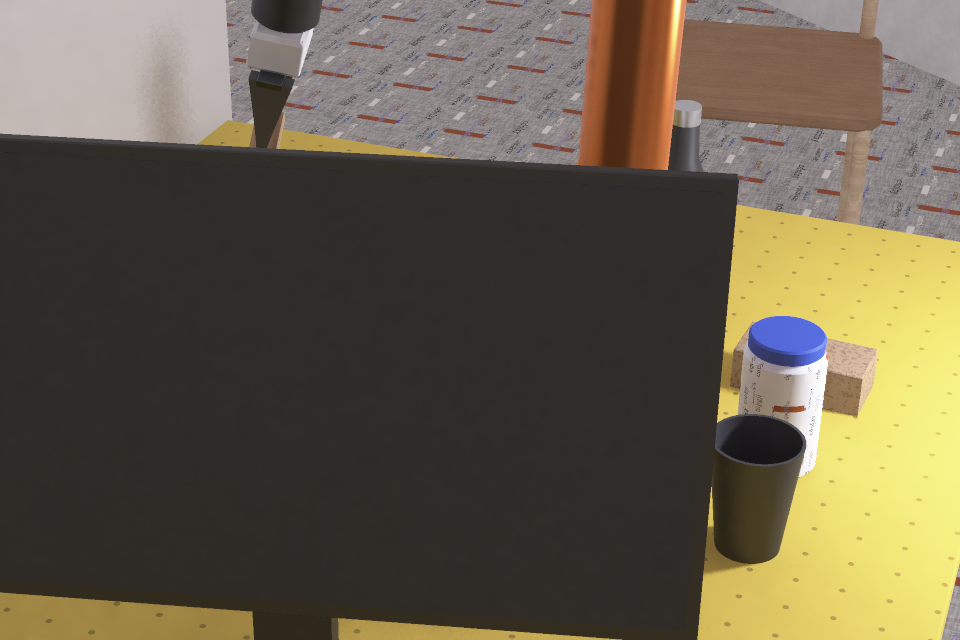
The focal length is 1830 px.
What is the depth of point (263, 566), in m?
1.229
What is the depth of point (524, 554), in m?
1.203
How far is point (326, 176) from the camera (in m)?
1.084
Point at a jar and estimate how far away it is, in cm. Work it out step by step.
Location: (786, 376)
Edge pixels: (740, 390), (822, 400)
Span in pixels = sqrt((822 - 740)**2 + (400 - 390)**2) = 83 px
Real span ~ 7.1 cm
Depth = focal length * real span / span in pixels = 1830 * 7.1 / 83 = 156.5 cm
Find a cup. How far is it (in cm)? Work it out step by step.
Location: (754, 488)
Edge pixels: (750, 563), (763, 415)
Span in pixels = sqrt((763 - 750)**2 + (563 - 415)**2) = 149 px
Real span ~ 12.4 cm
Depth = focal length * real span / span in pixels = 1830 * 12.4 / 149 = 152.3 cm
